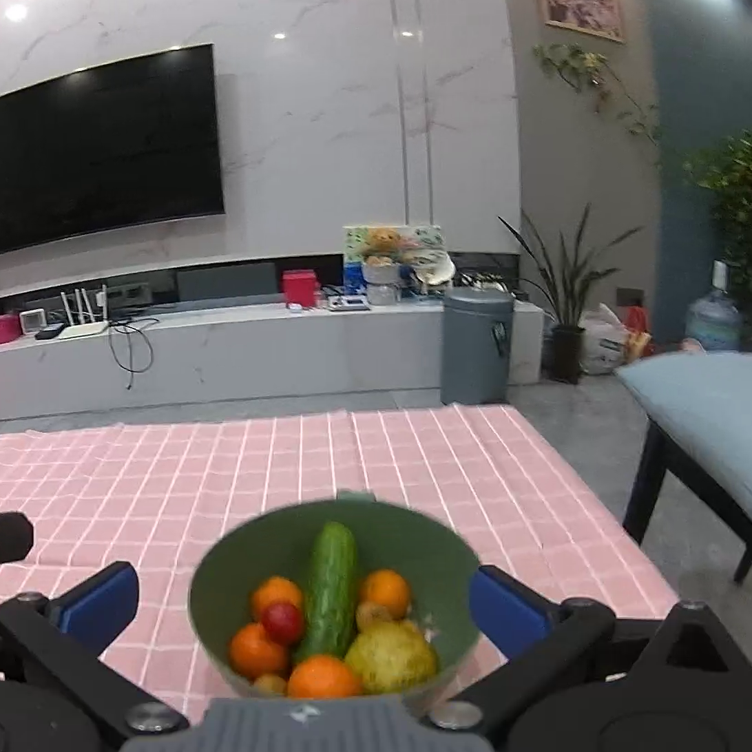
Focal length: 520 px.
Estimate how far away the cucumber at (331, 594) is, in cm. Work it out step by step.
Real size ≈ 3.5 cm
Opposite edges: (306, 590), (355, 598)
Apparent size = √((355 − 306)² + (598 − 590)²) = 50 px
Depth = focal length × real size ÷ apparent size = 520 × 3.5 ÷ 50 = 36.4 cm
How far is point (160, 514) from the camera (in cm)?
54.4
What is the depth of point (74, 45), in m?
1.45
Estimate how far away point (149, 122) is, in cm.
157.2
